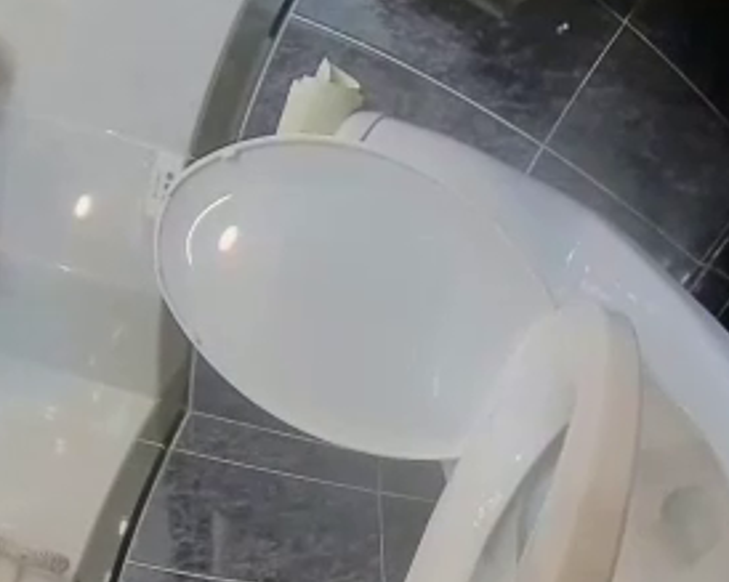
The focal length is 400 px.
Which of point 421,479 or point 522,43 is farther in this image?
point 421,479

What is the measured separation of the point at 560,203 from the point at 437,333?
220 millimetres

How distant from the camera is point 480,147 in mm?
600

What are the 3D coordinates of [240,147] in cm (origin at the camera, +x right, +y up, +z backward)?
(-12.6, 14.2, -43.7)

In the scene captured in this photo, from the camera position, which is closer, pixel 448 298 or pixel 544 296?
pixel 544 296

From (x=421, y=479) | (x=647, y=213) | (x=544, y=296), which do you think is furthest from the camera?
(x=421, y=479)

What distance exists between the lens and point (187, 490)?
2.183 feet

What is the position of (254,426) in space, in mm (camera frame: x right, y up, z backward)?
(-237, -262, -843)

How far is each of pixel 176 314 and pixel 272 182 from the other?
8.14 inches

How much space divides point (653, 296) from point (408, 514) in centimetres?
65.7

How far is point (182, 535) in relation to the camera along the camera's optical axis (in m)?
0.587

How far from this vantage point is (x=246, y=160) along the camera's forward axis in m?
0.442

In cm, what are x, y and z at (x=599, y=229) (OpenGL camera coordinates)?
(25.5, 8.4, -41.6)

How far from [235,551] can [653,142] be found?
937 mm

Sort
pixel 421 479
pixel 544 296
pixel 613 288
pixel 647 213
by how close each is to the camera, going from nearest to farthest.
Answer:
pixel 613 288 < pixel 544 296 < pixel 647 213 < pixel 421 479

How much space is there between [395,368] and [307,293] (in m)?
0.128

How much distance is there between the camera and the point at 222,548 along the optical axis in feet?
1.910

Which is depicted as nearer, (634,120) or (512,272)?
(512,272)

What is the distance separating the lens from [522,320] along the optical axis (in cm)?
40.5

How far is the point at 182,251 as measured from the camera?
50.4 centimetres

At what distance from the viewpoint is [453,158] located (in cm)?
43.6

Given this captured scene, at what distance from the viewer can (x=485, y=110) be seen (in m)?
0.580

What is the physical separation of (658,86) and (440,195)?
0.449 metres
